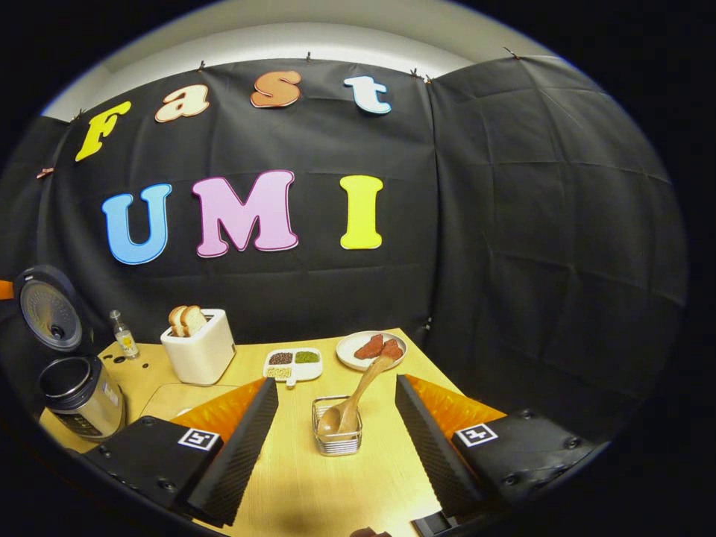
**Question:** I need to know which is nearer the camera, the spot at x=366, y=146 or the spot at x=160, y=302.
(A) the spot at x=366, y=146
(B) the spot at x=160, y=302
**Answer:** B

**Question:** What's the depth of the spot at x=506, y=367 in this frame?
(A) 69.3 cm
(B) 145.0 cm
**Answer:** A

**Question:** Along the viewing direction, how far away is the spot at x=166, y=251?
(A) 30.7 cm
(B) 15.3 cm
(C) 61.4 cm
(D) 122.9 cm
**Answer:** C

